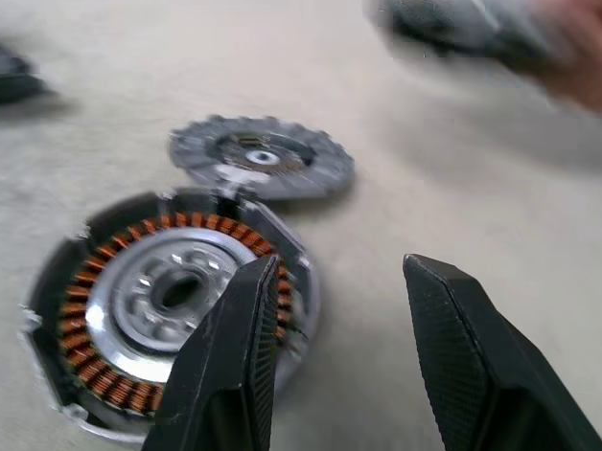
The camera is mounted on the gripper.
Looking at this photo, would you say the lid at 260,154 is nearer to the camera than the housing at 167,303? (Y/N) N.
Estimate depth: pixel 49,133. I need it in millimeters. From the viewpoint of this photo, pixel 49,133 is 208 mm away.
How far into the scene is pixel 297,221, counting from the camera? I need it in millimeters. From where the picture was taken, pixel 297,221 is about 188 mm away.
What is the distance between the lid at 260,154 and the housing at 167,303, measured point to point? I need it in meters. Between the lid at 260,154 and the housing at 167,303, the distance is 0.098 m.
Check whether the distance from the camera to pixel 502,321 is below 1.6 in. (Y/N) N.
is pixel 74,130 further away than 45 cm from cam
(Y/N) N.
